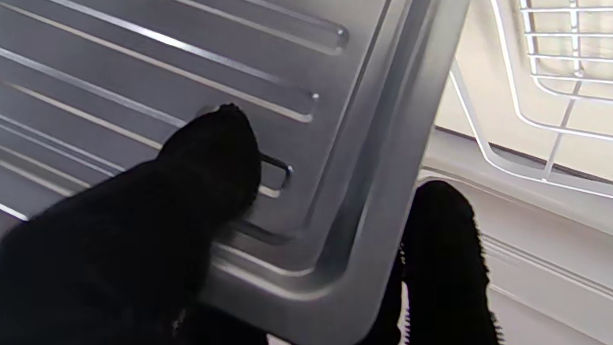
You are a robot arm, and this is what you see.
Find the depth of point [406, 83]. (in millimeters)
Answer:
126 mm
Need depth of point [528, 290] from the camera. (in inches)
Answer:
20.6 in
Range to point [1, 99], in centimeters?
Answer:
11.3 cm
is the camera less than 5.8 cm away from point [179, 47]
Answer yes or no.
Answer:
no
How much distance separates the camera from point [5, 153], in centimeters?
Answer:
10.7 cm
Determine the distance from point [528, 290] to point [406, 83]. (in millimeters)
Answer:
476 mm
